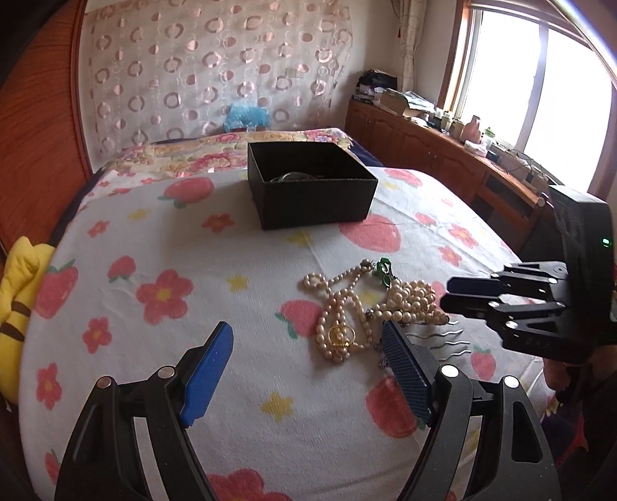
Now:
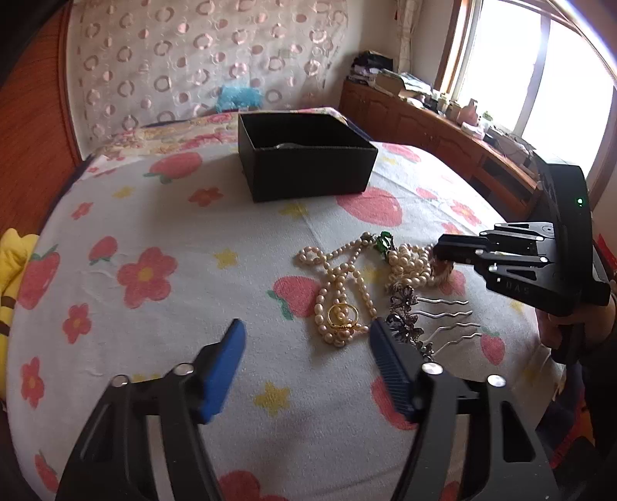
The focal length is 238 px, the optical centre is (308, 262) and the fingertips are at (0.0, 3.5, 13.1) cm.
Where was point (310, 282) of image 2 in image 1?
[313, 305]
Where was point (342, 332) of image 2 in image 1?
[340, 349]
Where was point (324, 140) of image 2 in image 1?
[329, 168]
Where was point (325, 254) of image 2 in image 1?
[327, 280]
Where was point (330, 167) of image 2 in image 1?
[334, 198]
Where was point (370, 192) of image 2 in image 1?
[371, 219]
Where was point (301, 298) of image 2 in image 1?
[305, 320]
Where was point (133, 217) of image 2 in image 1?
[149, 239]
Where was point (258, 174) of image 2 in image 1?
[267, 205]
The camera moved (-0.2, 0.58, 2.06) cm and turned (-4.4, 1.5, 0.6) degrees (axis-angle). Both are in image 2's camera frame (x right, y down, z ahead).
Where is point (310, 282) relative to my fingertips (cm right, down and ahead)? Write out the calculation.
In image 1: (313, 305)
Lens distortion: small
Without the rotation = (313, 305) rotated by (4.4, -1.5, -0.6) degrees = (307, 286)
Disparity in y = 286 − 282 = 4 px, too small to triangulate
Estimated depth ≈ 17.0 cm
Right of the camera = (x − centre x) × depth ÷ focal length = (310 − 308) × 17.0 ÷ 238 = 0.1 cm
Down from the camera = (y − centre y) × depth ÷ focal length = (282 − 262) × 17.0 ÷ 238 = 1.4 cm
From the fingertips = (right, down, depth) − fingertips = (0.1, 1.4, 17.0) − (0.0, 3.5, 13.1) = (0.1, -2.1, 3.9) cm
Between the fingers? no
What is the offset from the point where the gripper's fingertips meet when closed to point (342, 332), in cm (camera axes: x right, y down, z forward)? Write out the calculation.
In image 1: (340, 349)
Lens distortion: small
Without the rotation = (340, 349) rotated by (4.4, -1.5, -0.6) degrees = (334, 328)
Disparity in x = 334 − 342 = -8 px, too small to triangulate
Estimated depth ≈ 14.1 cm
Right of the camera ≈ 2.1 cm
Down from the camera ≈ 4.3 cm
From the fingertips = (right, down, depth) − fingertips = (2.1, 4.3, 14.1) − (0.0, 3.5, 13.1) = (2.1, 0.8, 1.0) cm
Between the fingers? maybe
